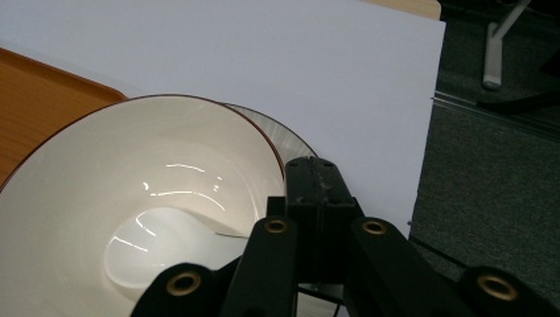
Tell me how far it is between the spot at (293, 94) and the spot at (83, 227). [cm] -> As the crow flies, the spot at (293, 94) to the spot at (83, 227) is 17.8 cm.
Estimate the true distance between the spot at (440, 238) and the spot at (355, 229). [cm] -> A string stretched from the spot at (440, 238) to the spot at (355, 229) would measure 101.6 cm.
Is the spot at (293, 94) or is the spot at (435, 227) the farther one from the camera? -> Of the spot at (293, 94) and the spot at (435, 227), the one with the larger depth is the spot at (435, 227).
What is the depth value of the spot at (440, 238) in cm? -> The depth at the spot at (440, 238) is 92.3 cm.
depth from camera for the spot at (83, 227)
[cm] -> Relative to the camera, the spot at (83, 227) sits at a depth of 14.1 cm.
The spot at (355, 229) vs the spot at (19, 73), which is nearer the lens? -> Between the spot at (355, 229) and the spot at (19, 73), the one closer to the camera is the spot at (355, 229).
